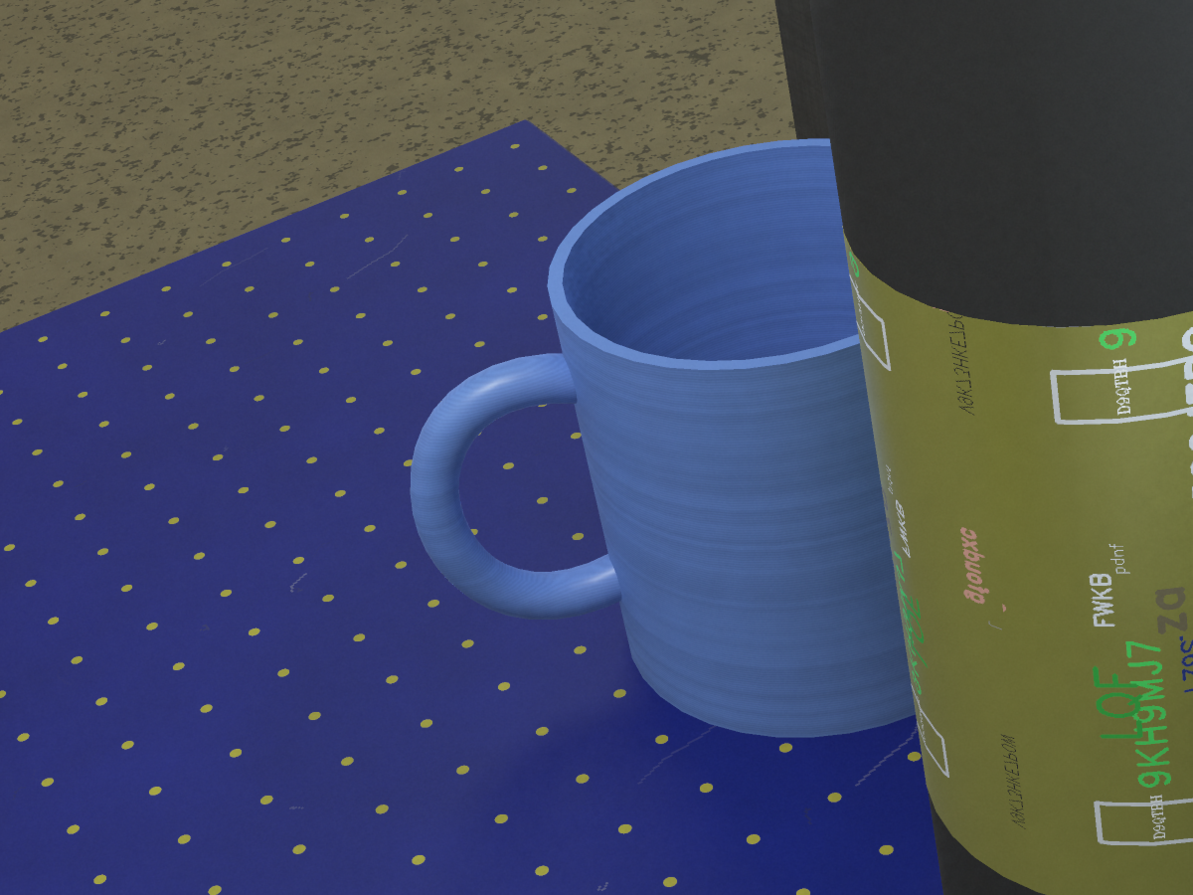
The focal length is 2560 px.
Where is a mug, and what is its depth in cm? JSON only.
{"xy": [707, 448], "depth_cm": 47.7}
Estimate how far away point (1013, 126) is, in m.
0.329
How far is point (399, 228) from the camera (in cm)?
72.2
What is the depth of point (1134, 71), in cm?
32.2
